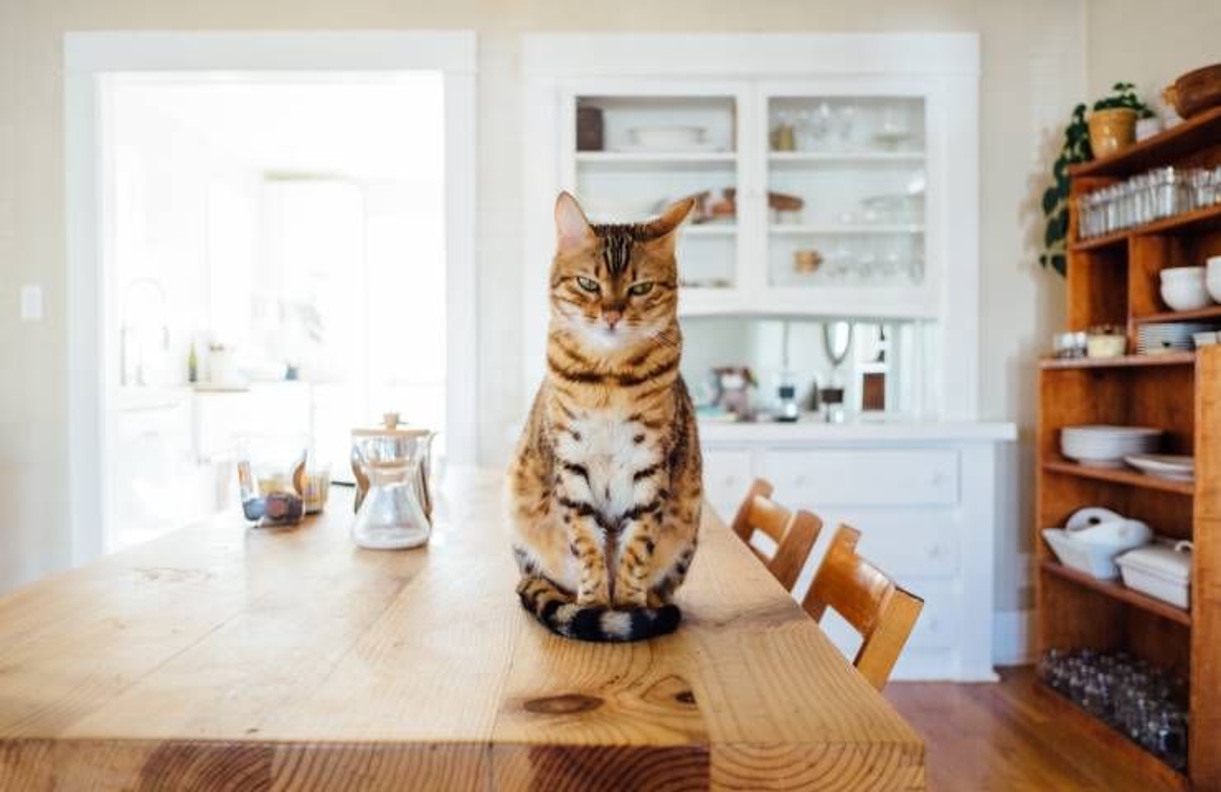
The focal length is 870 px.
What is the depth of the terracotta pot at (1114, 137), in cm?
264.4
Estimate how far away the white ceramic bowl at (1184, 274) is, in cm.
227.5
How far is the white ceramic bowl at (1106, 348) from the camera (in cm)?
250.0
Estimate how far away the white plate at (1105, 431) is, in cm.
255.7
